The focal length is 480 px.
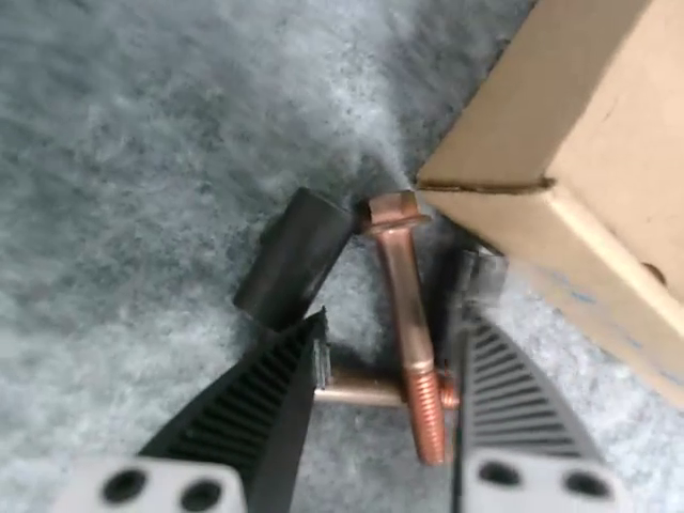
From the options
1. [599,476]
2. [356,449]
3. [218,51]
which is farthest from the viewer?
[356,449]

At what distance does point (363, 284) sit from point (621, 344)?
0.081m

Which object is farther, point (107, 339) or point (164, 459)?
point (107, 339)

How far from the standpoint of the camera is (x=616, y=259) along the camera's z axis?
0.096m

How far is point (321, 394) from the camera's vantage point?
129 millimetres

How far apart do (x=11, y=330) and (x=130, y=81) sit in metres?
0.064

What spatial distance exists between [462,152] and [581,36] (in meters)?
0.035

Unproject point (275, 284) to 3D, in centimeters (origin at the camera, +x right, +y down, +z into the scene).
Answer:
(-1.6, 0.7, 11.5)

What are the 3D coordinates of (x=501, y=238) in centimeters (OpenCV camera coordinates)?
(4.1, -0.5, 12.5)

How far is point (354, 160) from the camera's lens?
0.132 metres

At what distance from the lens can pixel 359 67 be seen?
0.423ft

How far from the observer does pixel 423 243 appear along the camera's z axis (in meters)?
0.141

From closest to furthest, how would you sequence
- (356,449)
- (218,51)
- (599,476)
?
1. (599,476)
2. (218,51)
3. (356,449)

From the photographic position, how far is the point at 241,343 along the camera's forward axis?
128 millimetres

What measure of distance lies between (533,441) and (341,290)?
0.067 meters

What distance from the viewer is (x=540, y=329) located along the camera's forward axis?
0.157 metres

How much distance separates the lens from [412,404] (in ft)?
0.429

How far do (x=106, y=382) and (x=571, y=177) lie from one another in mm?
115

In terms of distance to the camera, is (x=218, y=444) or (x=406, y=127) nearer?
(x=218, y=444)

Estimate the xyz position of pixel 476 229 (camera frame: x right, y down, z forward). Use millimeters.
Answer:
(36, -7, 132)

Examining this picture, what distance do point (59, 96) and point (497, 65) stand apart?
0.111 m

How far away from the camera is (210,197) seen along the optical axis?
0.398 ft

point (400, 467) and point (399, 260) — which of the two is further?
point (400, 467)
